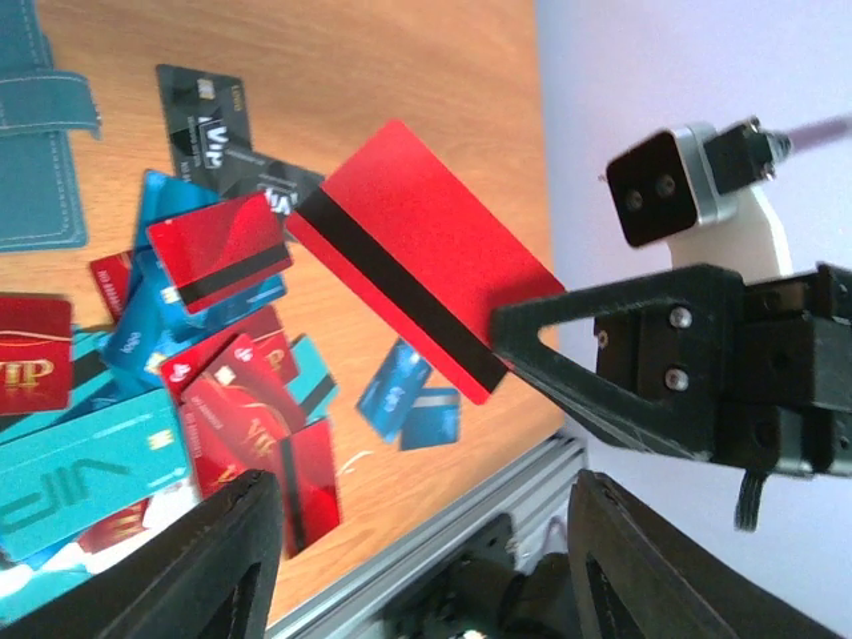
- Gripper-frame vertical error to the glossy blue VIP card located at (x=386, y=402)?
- Down by 18.2 cm
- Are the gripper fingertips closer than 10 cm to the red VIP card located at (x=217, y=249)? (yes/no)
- No
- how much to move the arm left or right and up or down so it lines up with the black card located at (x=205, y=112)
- Left by 13.6 cm / up by 4.6 cm
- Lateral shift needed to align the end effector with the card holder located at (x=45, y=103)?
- Left by 16.1 cm
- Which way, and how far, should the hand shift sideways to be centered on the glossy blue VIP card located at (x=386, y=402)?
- Left by 3.4 cm
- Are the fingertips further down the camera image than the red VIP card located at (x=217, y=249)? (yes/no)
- Yes
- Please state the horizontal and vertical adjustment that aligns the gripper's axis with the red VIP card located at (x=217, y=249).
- Left by 12.8 cm / down by 2.9 cm
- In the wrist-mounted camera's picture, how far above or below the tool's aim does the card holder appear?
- Up by 5.8 cm
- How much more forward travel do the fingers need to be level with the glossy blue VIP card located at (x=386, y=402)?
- 28.7 cm
